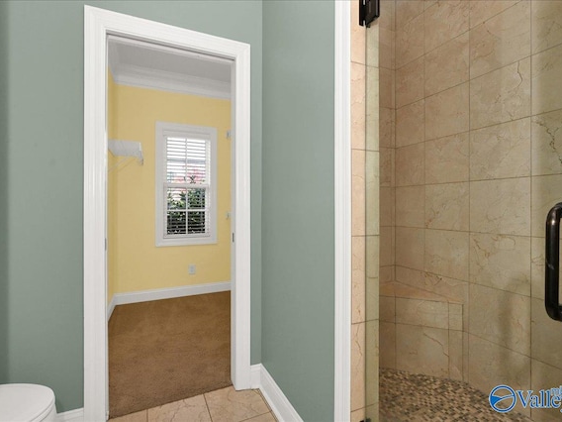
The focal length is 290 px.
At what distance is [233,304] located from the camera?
189 centimetres

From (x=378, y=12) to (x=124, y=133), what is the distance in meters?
3.19

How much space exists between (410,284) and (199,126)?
3269 millimetres

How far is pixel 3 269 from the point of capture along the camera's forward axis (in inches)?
55.2

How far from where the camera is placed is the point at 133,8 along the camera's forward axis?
165 cm

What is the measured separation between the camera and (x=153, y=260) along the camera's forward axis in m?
3.61

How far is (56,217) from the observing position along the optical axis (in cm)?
150

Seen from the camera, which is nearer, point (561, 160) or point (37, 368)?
point (561, 160)

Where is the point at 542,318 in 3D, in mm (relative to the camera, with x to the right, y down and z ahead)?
(961, 395, 1103)

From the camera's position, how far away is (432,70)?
5.09ft

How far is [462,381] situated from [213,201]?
3294 mm

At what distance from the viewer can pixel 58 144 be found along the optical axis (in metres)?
1.50

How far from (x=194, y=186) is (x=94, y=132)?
235 centimetres

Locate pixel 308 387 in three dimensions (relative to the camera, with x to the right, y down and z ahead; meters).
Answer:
(0.13, 0.83, 1.38)

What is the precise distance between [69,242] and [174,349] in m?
1.33

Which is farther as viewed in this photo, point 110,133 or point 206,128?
point 206,128

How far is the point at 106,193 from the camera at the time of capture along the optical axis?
1595 mm

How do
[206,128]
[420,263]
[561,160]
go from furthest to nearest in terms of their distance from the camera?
[206,128], [420,263], [561,160]

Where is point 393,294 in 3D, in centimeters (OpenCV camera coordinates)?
(52, 39, 137)

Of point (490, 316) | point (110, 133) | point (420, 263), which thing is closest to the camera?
point (490, 316)

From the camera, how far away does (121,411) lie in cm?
164

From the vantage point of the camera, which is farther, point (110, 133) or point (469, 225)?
point (110, 133)

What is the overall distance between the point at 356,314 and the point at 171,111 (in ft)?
11.3
